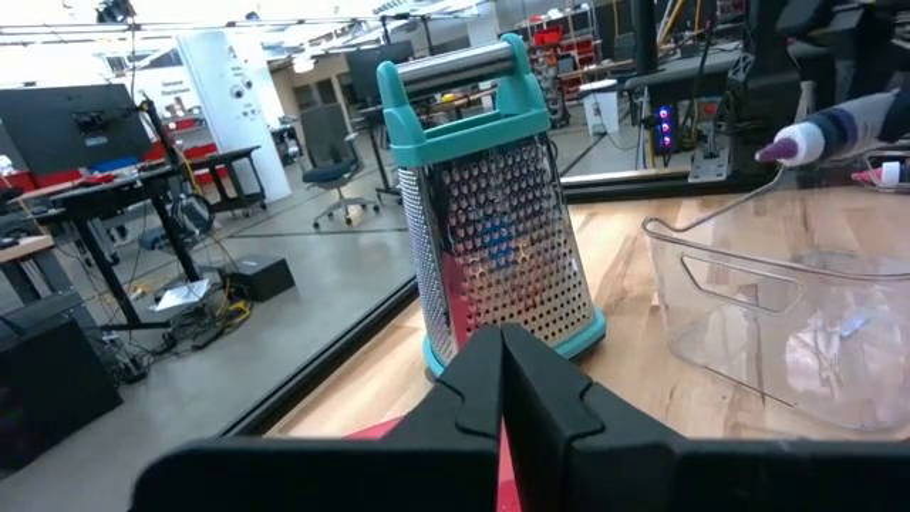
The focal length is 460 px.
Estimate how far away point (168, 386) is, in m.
2.266
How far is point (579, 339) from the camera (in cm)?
36.7
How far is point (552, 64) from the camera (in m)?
5.026
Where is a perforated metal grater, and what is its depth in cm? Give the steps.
Location: (498, 262)
Edges: (408, 225), (561, 190)
Apparent span = √((561 − 408)² + (225 − 190)²) = 157 px
True span ≈ 11.7 cm
Depth = focal length × true span / apparent span = 460 × 11.7 / 157 = 34.3 cm
